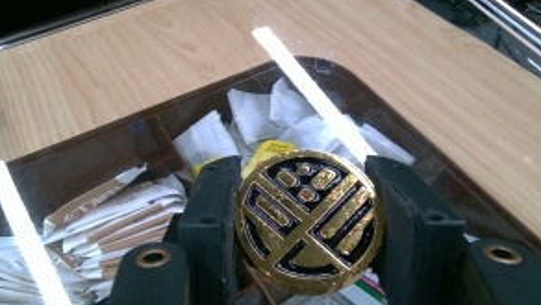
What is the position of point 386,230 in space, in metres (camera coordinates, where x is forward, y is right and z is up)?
(0.086, 0.025, -0.017)

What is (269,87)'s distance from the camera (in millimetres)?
285

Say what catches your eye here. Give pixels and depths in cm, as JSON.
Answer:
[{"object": "glossy gold-and-black metallic medallion", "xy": [308, 220], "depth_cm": 8.7}]

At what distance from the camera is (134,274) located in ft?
0.204

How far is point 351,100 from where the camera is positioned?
10.67 inches

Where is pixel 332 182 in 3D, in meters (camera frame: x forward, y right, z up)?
(0.091, 0.014, -0.007)

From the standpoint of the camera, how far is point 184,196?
0.238 meters

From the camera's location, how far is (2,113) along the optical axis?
330 millimetres

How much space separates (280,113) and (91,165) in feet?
0.407

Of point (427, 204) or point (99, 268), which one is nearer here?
point (427, 204)

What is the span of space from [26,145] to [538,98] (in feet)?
1.410

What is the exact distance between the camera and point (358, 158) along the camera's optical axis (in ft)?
0.800

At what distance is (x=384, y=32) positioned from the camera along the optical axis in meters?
0.415

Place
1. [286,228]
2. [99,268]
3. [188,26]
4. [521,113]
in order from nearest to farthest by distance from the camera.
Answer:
[286,228] → [99,268] → [521,113] → [188,26]

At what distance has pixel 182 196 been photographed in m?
0.238

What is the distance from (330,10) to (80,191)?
31.7cm

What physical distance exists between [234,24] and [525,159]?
0.958 feet

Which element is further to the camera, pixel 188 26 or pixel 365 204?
pixel 188 26
